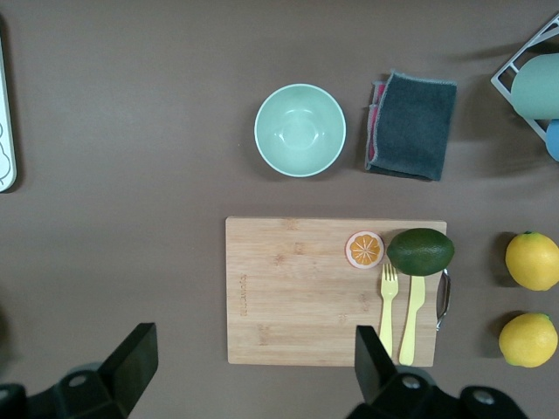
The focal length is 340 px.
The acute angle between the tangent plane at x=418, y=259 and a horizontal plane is 18°.
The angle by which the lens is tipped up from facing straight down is 8°.
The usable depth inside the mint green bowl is 1.6 inches.
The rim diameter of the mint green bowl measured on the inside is 4.4 inches.
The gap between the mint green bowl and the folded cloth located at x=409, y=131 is 1.5 inches.
